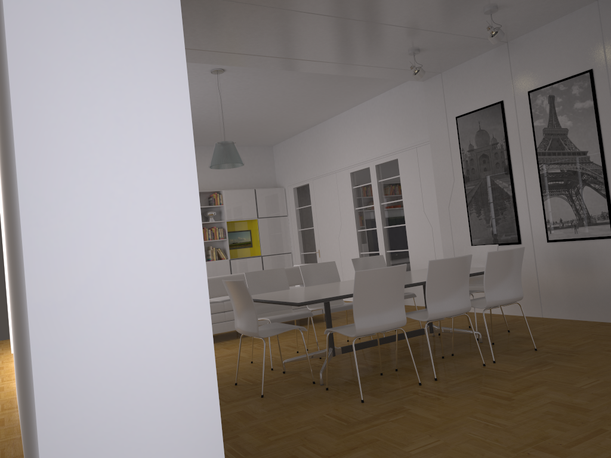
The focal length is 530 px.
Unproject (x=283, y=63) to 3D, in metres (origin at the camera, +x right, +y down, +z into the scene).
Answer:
(-0.27, -1.84, 6.30)

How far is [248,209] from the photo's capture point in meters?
11.4

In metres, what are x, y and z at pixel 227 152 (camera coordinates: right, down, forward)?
(-0.98, -0.82, 6.60)

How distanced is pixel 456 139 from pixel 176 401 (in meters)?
6.58

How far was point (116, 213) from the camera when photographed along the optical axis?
123 cm

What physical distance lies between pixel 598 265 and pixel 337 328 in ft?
10.7

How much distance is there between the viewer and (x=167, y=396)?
4.10 ft

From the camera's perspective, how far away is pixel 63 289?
1.16 metres

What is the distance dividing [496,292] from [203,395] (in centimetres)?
376

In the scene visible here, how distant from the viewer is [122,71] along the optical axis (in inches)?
50.0

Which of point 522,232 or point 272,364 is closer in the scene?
point 272,364

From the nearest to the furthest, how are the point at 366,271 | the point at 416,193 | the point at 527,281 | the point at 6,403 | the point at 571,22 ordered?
the point at 366,271, the point at 6,403, the point at 571,22, the point at 527,281, the point at 416,193

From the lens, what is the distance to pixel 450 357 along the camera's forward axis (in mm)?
4776

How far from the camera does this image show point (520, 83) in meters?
6.29

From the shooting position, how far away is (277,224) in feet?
38.5

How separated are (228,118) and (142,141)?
27.0 ft

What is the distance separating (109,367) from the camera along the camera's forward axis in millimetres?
1191

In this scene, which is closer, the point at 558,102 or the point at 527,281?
the point at 558,102

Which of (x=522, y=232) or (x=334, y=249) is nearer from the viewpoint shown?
(x=522, y=232)

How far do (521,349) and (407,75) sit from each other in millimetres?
4068

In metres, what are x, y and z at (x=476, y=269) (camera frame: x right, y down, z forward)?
(1.72, 0.52, 5.33)

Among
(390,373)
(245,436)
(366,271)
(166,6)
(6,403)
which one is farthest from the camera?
(6,403)

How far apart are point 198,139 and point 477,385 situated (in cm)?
821
